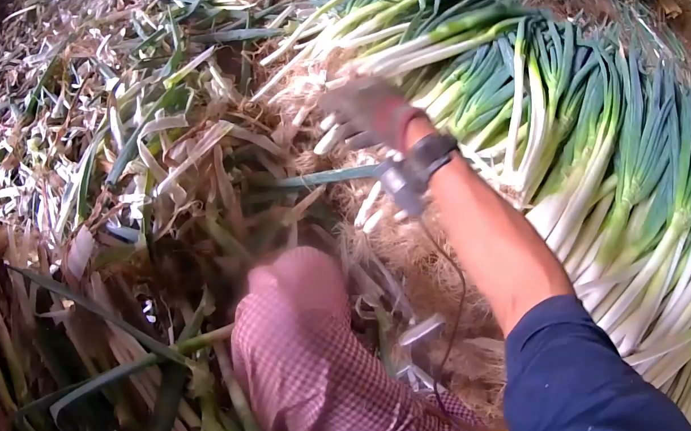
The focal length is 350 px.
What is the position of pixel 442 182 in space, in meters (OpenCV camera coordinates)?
(0.096, -0.034, 0.336)

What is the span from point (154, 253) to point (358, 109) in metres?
0.500

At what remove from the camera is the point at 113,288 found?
18.36 inches

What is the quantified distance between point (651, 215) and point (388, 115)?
0.556m

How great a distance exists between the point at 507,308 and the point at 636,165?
0.497m

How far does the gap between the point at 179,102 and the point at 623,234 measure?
100.3 cm

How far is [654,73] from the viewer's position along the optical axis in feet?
1.723

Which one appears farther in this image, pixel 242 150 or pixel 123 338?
pixel 242 150

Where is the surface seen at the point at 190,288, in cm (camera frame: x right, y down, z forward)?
(-32.4, 14.6, 65.8)

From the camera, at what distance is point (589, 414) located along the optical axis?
0.143m

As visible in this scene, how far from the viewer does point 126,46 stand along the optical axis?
0.850m

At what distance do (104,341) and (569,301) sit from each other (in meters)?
0.616

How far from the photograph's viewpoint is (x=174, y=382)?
0.440 meters

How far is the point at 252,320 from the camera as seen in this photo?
34.6 cm

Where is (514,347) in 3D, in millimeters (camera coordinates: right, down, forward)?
(141, 109, 250)

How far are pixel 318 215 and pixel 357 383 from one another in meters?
0.506

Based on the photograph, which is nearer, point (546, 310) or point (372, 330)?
point (546, 310)

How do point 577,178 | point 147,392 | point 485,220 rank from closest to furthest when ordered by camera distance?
point 485,220 < point 147,392 < point 577,178

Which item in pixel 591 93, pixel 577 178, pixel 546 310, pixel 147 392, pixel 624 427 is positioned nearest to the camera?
pixel 624 427

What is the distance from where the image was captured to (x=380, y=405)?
14.21 inches

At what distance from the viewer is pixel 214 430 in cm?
40.8

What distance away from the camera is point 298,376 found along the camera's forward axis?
0.335 metres

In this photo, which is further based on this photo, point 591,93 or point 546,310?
point 591,93
